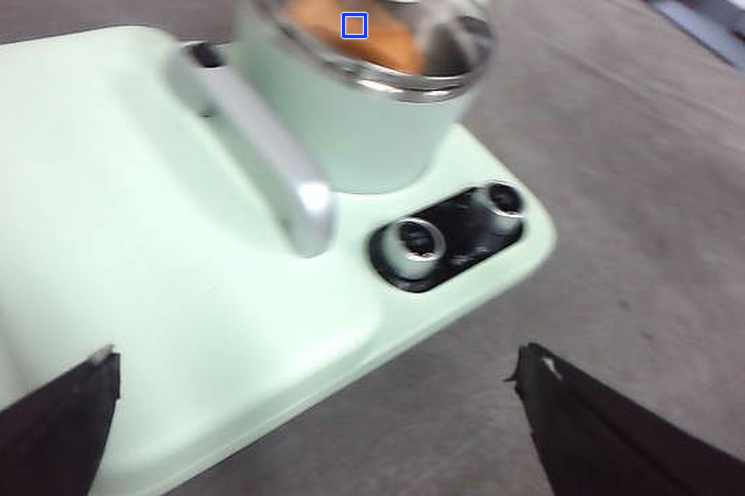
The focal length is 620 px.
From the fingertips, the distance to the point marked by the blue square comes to 298 mm.
